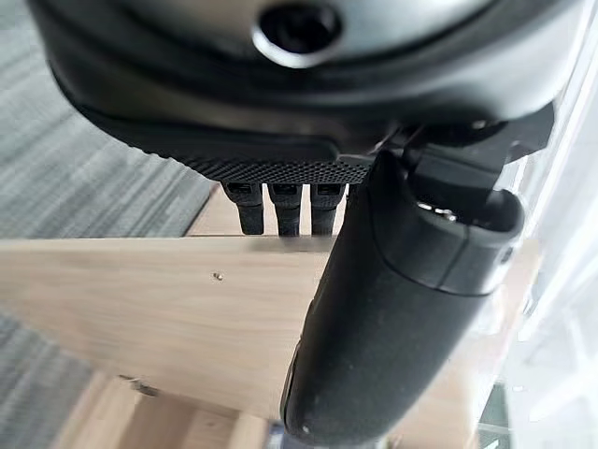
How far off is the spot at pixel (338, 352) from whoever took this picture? 7.2 centimeters.
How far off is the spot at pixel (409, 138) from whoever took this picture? 6.1 centimeters.
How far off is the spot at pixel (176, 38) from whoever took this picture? 4.7 centimeters.
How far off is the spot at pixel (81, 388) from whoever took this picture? 67.2 centimeters.
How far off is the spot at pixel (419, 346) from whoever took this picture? 6.5 centimeters.
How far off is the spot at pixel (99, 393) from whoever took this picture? 65.9 centimeters.
